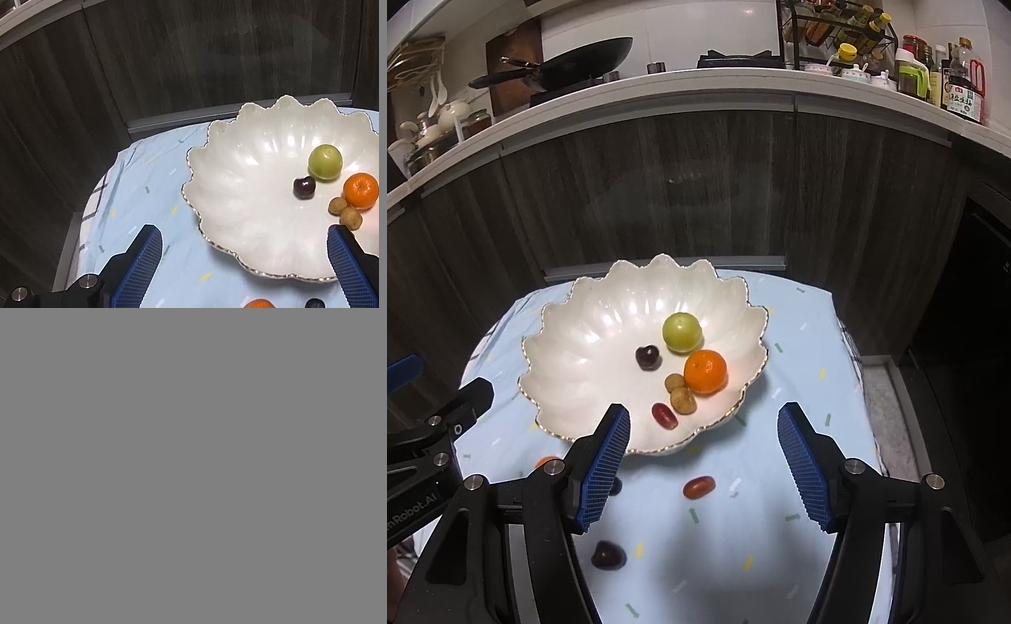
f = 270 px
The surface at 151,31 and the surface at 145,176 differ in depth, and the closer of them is the surface at 145,176.
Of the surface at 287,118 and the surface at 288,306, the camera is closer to the surface at 288,306.
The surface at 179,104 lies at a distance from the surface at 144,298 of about 46 centimeters.
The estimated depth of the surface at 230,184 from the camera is 36 centimeters.
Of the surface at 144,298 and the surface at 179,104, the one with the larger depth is the surface at 179,104.
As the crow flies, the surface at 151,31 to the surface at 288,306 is 53 centimeters.
